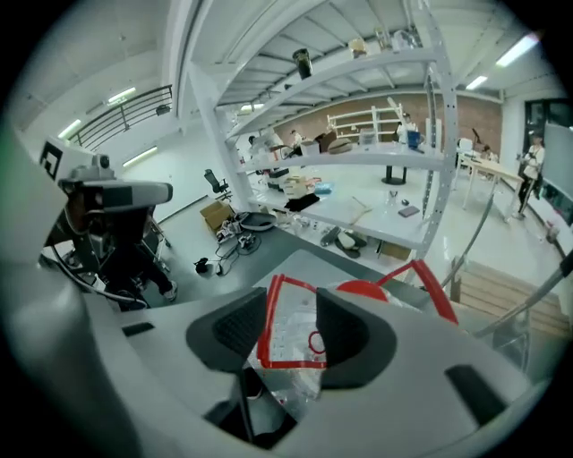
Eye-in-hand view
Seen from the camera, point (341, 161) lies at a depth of 0.65 m.
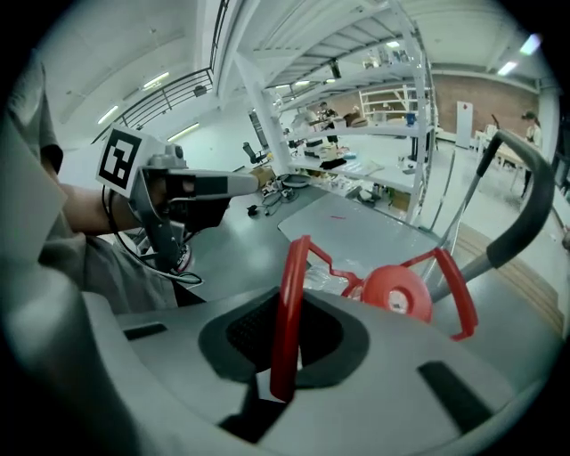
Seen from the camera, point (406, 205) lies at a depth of 1.10 m.
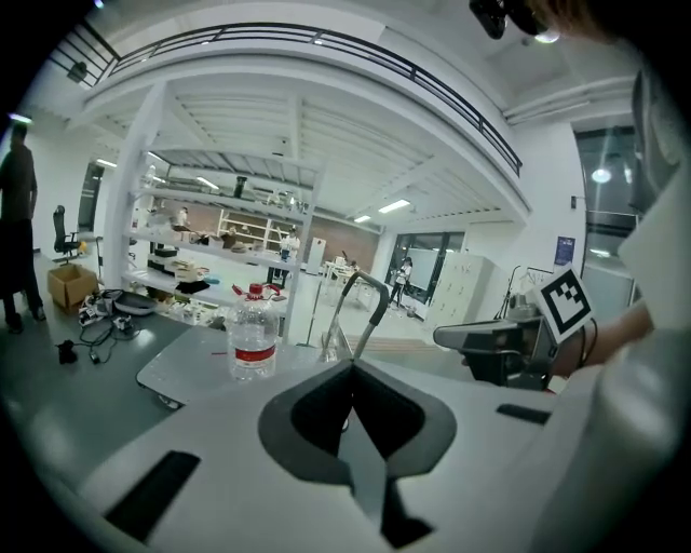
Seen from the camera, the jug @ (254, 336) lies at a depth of 0.62 m.
